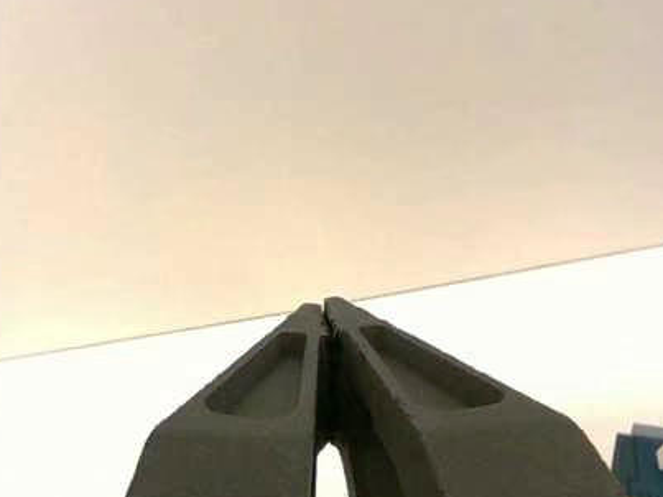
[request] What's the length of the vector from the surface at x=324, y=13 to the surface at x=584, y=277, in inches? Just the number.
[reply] 15.3
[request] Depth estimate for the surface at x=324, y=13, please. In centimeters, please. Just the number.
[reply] 60.2
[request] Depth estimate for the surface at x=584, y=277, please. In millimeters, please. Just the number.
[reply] 766
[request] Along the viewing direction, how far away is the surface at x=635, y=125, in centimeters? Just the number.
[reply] 71.4
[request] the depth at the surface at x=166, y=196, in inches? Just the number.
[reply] 26.4
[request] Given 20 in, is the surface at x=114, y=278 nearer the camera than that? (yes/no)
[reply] no
